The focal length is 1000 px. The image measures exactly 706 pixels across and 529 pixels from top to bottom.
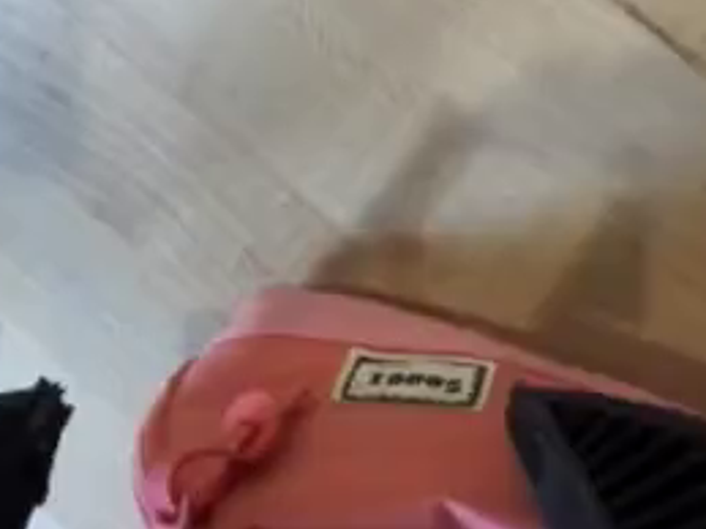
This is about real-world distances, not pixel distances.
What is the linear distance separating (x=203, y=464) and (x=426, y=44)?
128 millimetres

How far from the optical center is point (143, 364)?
30.1 cm

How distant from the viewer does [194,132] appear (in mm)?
289

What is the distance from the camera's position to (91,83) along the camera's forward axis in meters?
0.293

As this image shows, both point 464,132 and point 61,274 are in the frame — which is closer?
point 464,132

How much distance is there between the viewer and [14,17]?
296mm

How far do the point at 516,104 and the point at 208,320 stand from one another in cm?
10.6

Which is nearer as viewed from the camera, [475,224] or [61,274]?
[475,224]

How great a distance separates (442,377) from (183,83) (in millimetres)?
117

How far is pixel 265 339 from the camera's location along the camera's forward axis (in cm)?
25.5

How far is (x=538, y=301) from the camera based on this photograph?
27.5 centimetres

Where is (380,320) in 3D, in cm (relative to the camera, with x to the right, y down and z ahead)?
(0.7, 1.5, 25.7)

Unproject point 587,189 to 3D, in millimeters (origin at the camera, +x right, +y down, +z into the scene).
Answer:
(61, -19, 269)

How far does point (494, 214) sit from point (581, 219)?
0.89 inches

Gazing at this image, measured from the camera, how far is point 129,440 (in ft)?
1.001

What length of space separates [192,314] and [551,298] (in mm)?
104

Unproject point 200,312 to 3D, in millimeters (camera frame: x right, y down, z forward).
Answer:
(-46, 14, 294)

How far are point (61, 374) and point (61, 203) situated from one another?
5.4 centimetres

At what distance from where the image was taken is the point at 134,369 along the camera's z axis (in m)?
0.301

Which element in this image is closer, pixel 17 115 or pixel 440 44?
pixel 440 44

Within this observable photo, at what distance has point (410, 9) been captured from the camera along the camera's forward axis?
273 millimetres
